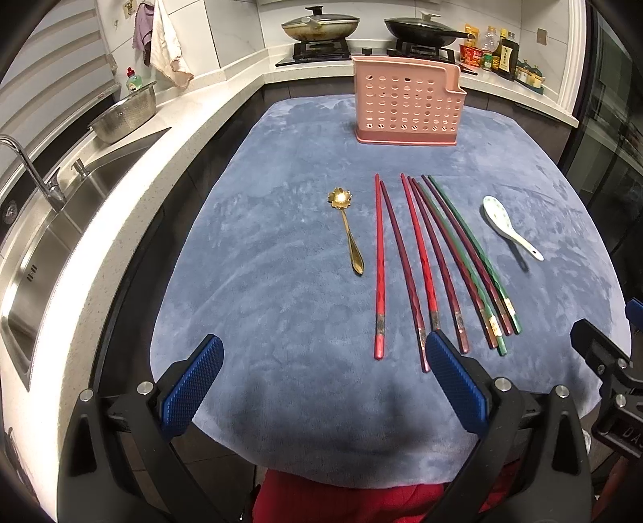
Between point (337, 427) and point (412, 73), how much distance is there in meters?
0.43

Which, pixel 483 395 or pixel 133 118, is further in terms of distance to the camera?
pixel 133 118

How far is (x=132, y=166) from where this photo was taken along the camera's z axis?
333 mm

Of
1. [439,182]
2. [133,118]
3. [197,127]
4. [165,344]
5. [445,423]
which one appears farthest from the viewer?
[133,118]

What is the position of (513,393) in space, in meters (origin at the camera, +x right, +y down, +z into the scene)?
(0.065, 0.045, 0.056)

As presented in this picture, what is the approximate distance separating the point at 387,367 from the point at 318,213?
0.621 feet

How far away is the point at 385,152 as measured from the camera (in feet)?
1.17

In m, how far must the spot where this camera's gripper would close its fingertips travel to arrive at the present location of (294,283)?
0.12

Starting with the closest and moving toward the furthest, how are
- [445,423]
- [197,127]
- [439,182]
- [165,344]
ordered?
[445,423], [165,344], [439,182], [197,127]

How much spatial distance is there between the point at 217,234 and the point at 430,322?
0.26 metres

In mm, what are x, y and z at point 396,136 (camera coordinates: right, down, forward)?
(124, -206, 360)

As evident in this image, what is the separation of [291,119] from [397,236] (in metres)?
0.37

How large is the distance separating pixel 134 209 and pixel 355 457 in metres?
0.37

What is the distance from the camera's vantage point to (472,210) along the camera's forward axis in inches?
10.85

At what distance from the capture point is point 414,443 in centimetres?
14.9

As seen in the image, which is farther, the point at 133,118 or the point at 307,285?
the point at 133,118

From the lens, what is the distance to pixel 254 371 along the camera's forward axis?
0.648 ft

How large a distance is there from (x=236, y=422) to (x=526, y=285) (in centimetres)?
32.8

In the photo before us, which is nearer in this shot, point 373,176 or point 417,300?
point 417,300

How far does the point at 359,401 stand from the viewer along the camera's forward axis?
0.576 feet

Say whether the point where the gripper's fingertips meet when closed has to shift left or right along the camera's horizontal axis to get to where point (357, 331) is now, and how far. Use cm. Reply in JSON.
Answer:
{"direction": "right", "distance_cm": 3.2}

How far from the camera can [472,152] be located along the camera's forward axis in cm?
35.2

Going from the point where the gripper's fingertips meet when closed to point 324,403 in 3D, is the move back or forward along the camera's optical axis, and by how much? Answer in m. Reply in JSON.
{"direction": "forward", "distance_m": 0.047}

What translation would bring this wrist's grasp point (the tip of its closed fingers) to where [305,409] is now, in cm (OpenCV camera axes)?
(-1.3, 8.6, 4.5)

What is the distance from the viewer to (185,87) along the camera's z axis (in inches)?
24.41

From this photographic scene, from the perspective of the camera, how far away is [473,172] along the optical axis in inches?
12.53

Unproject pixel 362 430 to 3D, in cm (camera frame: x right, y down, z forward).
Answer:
(3.2, 13.4, 16.2)
